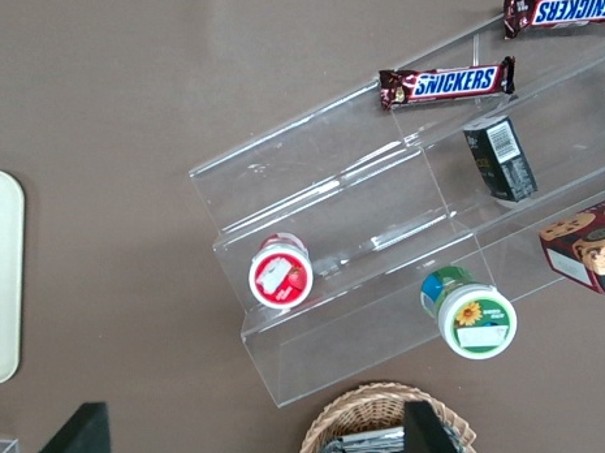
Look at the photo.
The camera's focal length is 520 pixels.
Prompt: What's the distance to pixel (x=367, y=82) from the camera position? Round it.
Response: 55 cm

Prompt: In the actual world, pixel (x=547, y=188) is how far from pixel (x=367, y=82)? Round it.
Response: 22 cm

Prompt: Measure the straight-line distance from pixel (x=341, y=423) to pixel (x=14, y=203). Round it.
Response: 44 cm

Prompt: What's the depth of pixel (x=77, y=106) in this frame? Round it.
Response: 55 cm

Prompt: What's the distance to pixel (x=547, y=188) from the camera position? Round it.
Response: 55 cm

